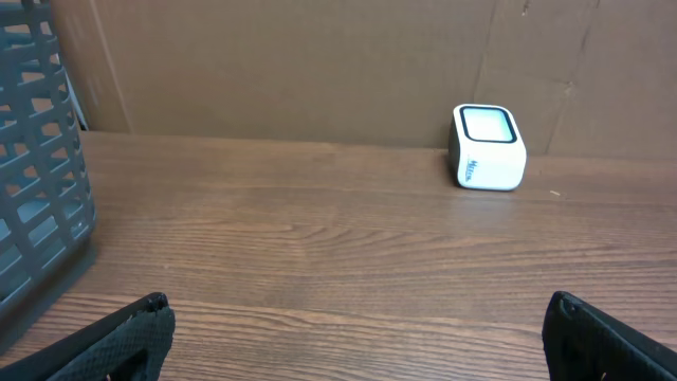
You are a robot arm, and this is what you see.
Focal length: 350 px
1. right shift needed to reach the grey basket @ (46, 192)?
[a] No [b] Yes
[a] No
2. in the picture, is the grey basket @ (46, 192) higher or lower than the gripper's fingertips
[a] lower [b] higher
[b] higher
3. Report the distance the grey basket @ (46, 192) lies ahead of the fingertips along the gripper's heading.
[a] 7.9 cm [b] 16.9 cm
[b] 16.9 cm
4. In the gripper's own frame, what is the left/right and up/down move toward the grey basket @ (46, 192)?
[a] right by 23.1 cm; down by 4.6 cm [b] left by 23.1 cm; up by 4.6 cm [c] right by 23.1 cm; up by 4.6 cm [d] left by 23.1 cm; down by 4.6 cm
[d] left by 23.1 cm; down by 4.6 cm
